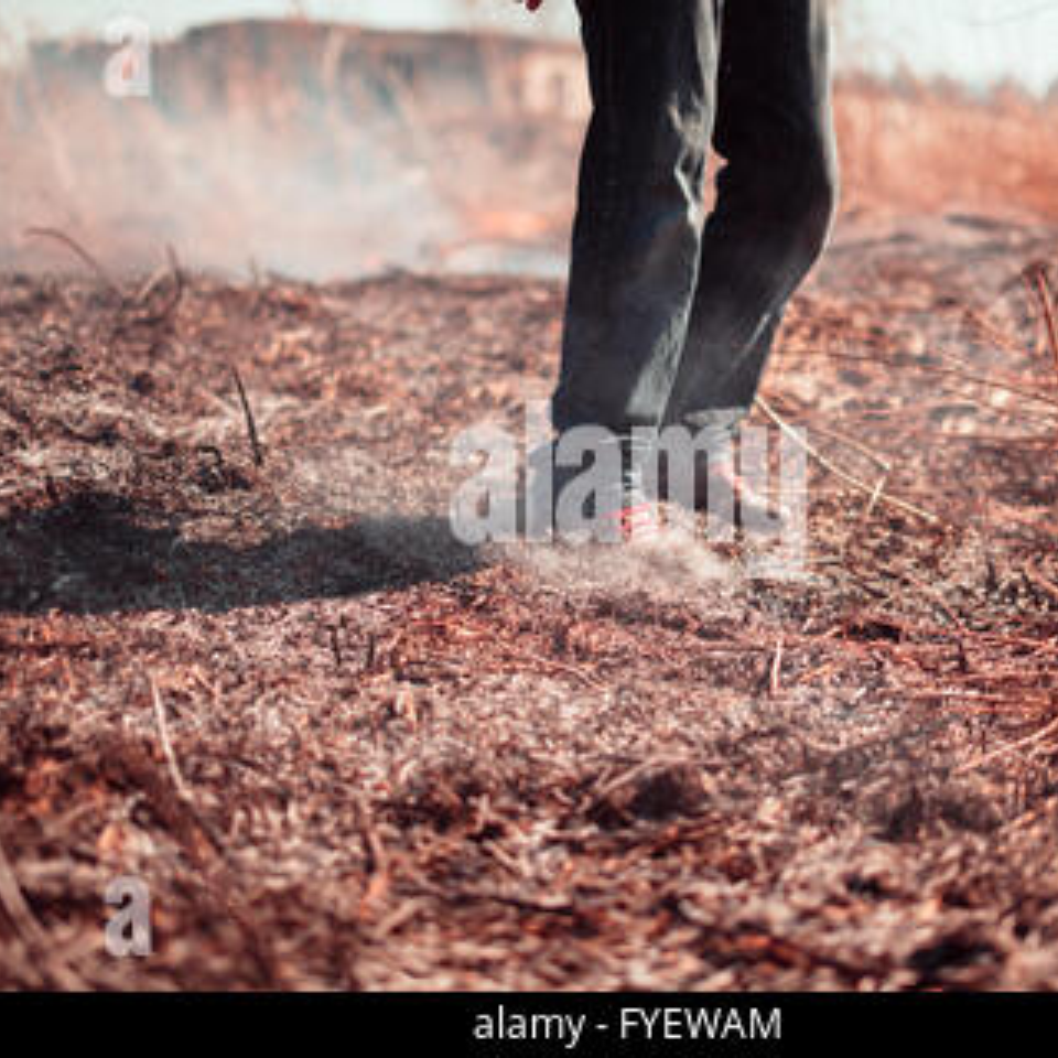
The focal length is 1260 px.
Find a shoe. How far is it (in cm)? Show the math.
Location: (725, 494)
Edge pixels: (659, 461), (788, 524)
Size in the image = √((788 - 659)² + (524 - 461)²) = 144 px
True size ≈ 17.0 cm
Depth = focal length · true size / size in the image = 1260 · 17.0 / 144 = 148.8 cm
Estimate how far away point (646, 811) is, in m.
0.94
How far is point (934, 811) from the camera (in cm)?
92.7
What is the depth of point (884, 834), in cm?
91.1
